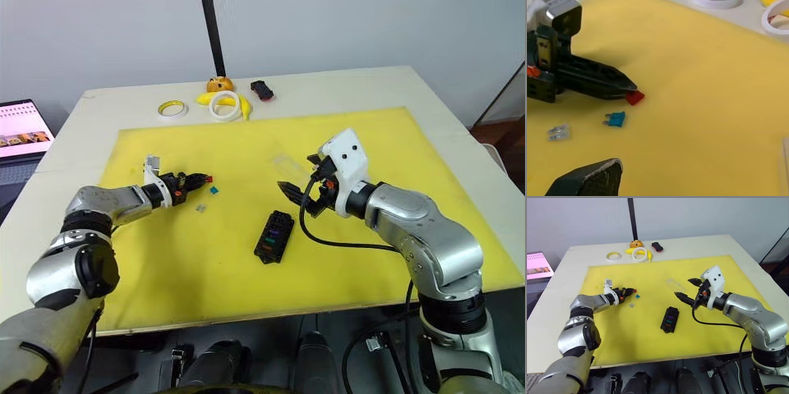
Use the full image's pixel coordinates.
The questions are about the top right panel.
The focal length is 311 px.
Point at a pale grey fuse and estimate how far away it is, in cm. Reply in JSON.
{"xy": [559, 132], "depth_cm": 26.8}
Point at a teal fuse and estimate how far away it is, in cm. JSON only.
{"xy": [614, 118], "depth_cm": 28.1}
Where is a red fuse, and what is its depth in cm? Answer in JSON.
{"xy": [635, 96], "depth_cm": 30.7}
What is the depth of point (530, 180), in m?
0.236
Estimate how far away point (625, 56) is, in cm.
35.9
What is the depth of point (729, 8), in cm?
49.1
